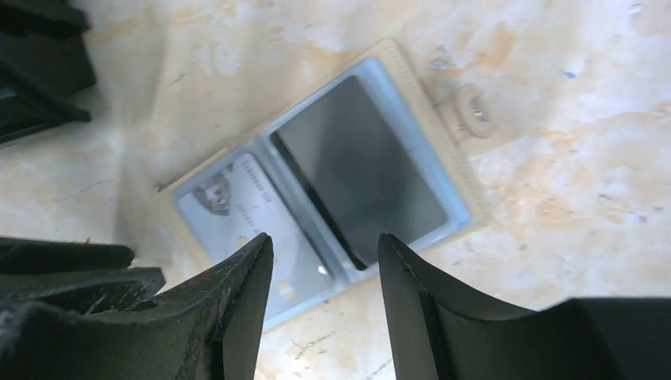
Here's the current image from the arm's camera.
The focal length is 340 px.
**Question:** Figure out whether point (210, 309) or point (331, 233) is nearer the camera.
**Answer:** point (210, 309)

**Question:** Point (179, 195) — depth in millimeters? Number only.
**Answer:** 197

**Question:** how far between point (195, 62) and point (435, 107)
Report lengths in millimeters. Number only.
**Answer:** 130

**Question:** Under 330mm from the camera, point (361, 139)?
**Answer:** yep

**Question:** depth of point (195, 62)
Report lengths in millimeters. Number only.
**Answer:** 185

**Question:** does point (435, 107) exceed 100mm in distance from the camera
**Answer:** yep

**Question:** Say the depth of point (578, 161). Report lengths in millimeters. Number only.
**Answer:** 162

